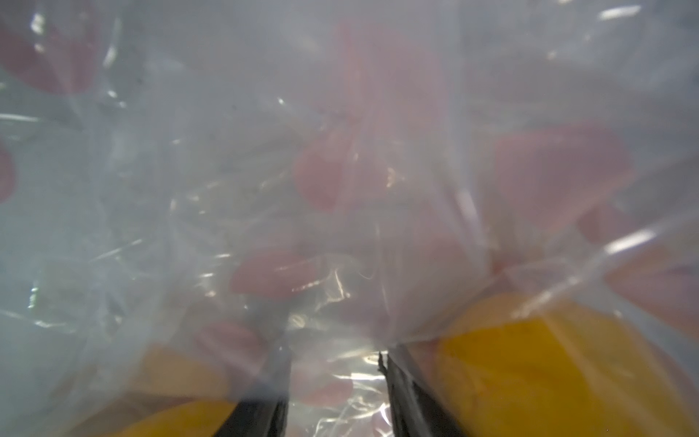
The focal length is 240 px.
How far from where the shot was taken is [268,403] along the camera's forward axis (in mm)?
66

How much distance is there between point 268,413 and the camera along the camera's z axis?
6.7 cm

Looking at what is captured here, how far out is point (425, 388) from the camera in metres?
0.10

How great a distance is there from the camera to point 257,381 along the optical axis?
0.254 ft

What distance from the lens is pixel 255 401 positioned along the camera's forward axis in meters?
0.07

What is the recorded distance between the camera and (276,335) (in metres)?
0.11
